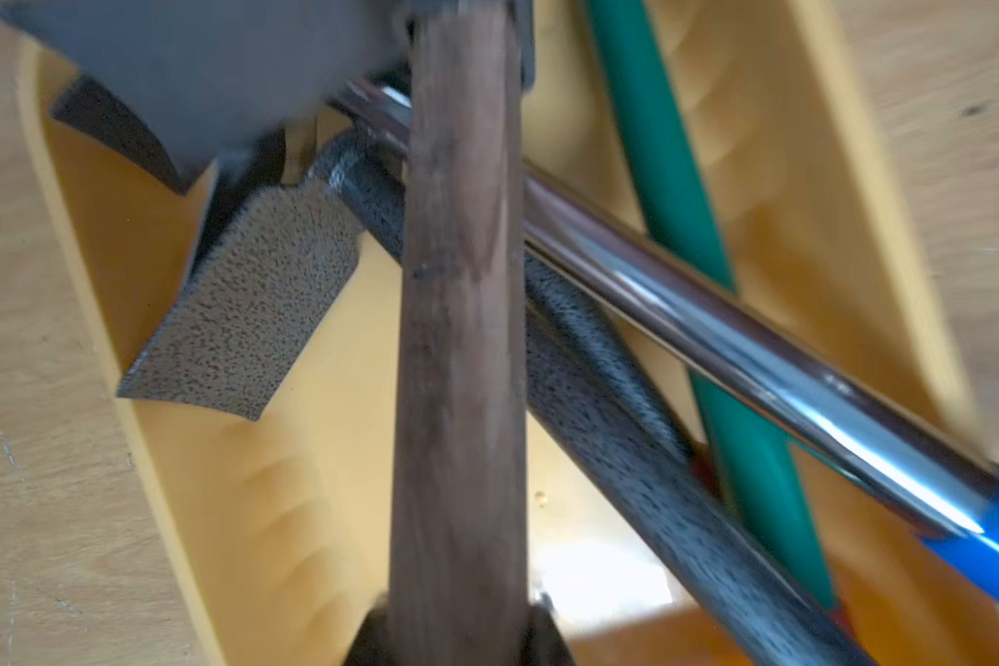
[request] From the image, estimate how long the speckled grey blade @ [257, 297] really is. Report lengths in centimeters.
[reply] 10 cm
